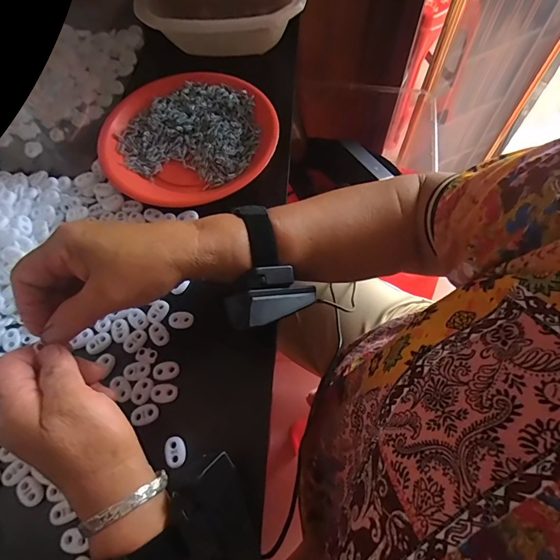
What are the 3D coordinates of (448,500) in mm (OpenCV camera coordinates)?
(80, 105, 181)

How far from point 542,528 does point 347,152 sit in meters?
0.651

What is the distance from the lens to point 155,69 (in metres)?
0.501

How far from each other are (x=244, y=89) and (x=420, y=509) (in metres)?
0.438

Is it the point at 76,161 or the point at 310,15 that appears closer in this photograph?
the point at 76,161

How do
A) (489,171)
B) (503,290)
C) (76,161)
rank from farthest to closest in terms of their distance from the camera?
1. (76,161)
2. (489,171)
3. (503,290)

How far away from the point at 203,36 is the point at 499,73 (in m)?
0.670

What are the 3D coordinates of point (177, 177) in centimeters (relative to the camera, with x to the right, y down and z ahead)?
(-11.4, -11.4, 42.1)

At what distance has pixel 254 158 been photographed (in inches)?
16.25

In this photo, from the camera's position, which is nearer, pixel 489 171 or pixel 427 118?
pixel 489 171

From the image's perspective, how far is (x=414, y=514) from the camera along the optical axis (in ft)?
0.629

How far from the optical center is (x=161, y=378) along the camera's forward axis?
32.4 centimetres

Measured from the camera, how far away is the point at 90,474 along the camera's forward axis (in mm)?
217

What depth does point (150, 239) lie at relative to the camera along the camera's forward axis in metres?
0.256

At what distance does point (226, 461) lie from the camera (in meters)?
0.242

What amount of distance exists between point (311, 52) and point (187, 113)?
497 millimetres

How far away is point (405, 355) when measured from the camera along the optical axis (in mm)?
235

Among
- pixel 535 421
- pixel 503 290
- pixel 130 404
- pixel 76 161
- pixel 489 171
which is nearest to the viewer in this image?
pixel 535 421

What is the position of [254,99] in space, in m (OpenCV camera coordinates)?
(-0.029, -0.208, 0.437)

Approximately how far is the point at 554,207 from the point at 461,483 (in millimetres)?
145

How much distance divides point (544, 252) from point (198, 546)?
25.0cm

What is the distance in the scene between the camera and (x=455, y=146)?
0.983 meters
